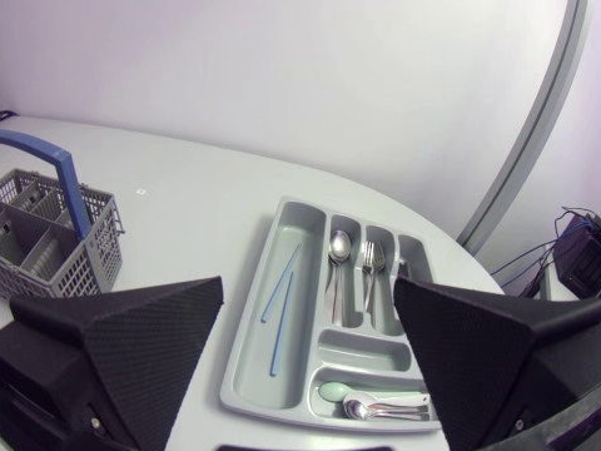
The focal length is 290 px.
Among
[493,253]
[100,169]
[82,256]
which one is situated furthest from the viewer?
[493,253]

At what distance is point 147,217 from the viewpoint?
446mm

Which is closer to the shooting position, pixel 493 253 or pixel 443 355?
pixel 443 355

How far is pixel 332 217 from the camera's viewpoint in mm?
500

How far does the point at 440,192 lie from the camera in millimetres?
847

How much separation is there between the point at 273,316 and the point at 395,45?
0.66 meters

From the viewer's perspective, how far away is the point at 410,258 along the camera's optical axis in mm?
526

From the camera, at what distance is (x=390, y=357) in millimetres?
340

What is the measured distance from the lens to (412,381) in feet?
0.98

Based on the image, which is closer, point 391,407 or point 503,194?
point 391,407

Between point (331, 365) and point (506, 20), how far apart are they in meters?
0.93

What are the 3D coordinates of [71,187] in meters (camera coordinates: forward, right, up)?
(0.195, -0.208, 0.031)

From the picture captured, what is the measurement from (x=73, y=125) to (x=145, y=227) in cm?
54.7

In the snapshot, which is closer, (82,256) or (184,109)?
(82,256)

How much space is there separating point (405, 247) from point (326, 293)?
7.94 inches

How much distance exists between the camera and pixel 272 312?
37.4cm

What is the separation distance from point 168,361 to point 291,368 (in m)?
0.28

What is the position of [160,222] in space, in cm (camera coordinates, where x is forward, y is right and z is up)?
(44.6, -23.9, 0.3)

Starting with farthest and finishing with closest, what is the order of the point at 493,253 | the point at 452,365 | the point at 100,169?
the point at 493,253 > the point at 100,169 > the point at 452,365

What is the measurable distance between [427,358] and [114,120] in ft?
2.93

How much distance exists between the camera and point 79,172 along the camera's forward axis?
47.3cm

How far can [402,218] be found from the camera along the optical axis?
67.7cm

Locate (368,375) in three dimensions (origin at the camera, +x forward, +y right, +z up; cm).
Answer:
(29.3, 7.7, -17.6)
